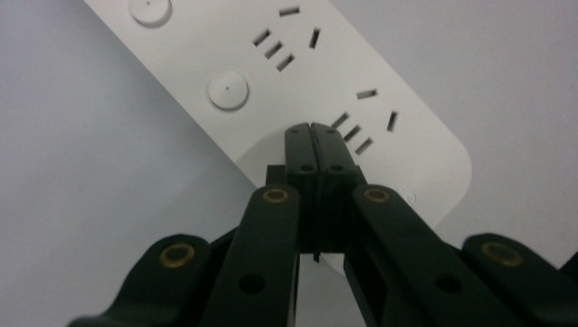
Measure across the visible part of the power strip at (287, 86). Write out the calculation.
Actual size ≈ 6.6 cm
Opposite edges: (222, 148), (352, 27)
Apparent size = √((352 - 222)² + (148 - 27)²) = 178 px
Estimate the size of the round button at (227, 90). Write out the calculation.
Actual size ≈ 1.4 cm
Opposite edges: (209, 90), (248, 90)
Apparent size = 248 - 209 = 39 px
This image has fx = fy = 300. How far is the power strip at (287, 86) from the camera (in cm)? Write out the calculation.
Depth = focal length · actual size / apparent size = 300 · 6.6 / 178 = 11.1 cm
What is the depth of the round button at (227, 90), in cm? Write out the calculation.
Depth = focal length · actual size / apparent size = 300 · 1.4 / 39 = 10.8 cm
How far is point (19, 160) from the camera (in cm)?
13.3
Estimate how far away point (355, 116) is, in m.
0.109
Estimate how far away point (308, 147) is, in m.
0.088
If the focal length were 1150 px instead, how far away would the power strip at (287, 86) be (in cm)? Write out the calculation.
Depth = focal length · actual size / apparent size = 1150 · 6.6 / 178 = 42.6 cm
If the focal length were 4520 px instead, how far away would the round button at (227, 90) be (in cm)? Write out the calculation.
Depth = focal length · actual size / apparent size = 4520 · 1.4 / 39 = 162.3 cm
